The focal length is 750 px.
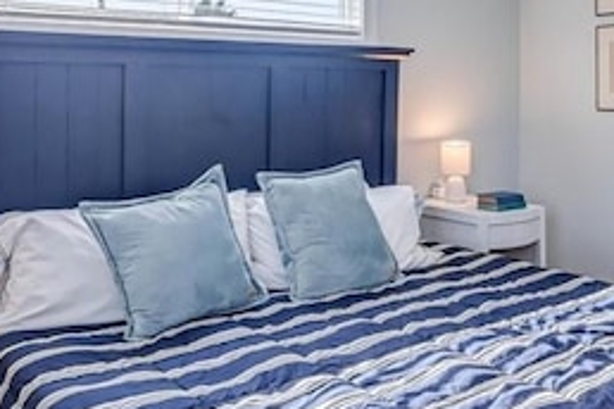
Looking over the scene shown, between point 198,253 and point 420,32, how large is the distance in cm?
207

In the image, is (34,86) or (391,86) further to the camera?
(391,86)

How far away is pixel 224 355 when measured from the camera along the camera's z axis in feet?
7.14

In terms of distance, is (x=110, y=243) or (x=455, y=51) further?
(x=455, y=51)

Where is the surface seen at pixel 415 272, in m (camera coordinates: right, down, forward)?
(0.45, 0.27, 3.06)

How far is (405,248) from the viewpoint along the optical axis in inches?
124

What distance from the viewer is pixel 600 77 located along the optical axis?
13.0ft

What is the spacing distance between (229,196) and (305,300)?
57 cm

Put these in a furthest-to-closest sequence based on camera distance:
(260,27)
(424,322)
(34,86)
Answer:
(260,27)
(34,86)
(424,322)

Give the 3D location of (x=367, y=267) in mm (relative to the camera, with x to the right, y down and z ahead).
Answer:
(234, 226, 2827)

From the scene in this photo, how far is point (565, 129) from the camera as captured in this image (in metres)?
4.22

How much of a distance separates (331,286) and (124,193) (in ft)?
3.12

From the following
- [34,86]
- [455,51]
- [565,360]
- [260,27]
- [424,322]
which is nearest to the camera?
[565,360]

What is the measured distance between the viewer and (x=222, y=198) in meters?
2.81

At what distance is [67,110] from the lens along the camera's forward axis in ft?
9.69

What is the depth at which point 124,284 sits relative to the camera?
2434mm

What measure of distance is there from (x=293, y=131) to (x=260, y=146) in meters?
0.19

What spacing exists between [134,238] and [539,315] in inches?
51.6

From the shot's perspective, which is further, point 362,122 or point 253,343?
point 362,122

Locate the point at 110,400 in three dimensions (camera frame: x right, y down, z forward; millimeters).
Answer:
(-446, 447, 1873)

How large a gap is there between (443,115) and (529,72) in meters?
0.68

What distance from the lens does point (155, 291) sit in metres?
2.41

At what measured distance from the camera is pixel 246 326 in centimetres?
243
